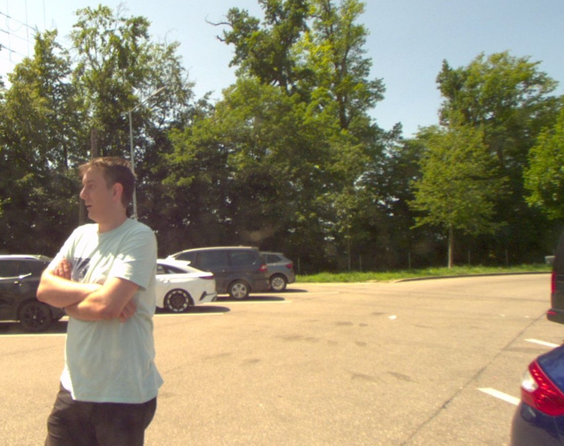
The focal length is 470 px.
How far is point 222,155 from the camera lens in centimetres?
3238

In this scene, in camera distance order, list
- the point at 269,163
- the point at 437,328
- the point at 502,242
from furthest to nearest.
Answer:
the point at 502,242 > the point at 269,163 > the point at 437,328

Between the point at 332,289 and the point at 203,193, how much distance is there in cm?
1041

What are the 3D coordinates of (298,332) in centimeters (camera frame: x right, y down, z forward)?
(24, 219, 976)

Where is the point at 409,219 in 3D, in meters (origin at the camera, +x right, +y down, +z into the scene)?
(8.52, -0.13, 38.82)

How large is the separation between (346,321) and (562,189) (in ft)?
78.9

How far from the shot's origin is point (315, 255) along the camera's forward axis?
33.9 m

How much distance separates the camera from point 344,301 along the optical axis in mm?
15818

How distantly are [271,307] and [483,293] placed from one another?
8.11 meters

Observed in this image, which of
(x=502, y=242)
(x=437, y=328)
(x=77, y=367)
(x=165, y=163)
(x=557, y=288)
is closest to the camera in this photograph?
(x=77, y=367)

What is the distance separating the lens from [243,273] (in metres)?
14.9

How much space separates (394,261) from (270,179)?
1571cm

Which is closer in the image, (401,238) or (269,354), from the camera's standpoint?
(269,354)

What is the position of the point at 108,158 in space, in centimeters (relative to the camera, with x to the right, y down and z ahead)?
(-1052, -407, 2740)

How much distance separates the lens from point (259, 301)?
15791 mm

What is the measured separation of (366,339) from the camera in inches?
365

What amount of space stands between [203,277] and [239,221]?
1740cm

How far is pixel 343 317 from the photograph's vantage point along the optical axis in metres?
12.0

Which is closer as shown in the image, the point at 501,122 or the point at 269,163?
the point at 269,163

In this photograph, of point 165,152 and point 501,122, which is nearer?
point 165,152

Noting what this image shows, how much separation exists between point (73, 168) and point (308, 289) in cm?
1651

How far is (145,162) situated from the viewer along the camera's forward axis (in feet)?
95.0

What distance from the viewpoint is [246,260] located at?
15.1 metres
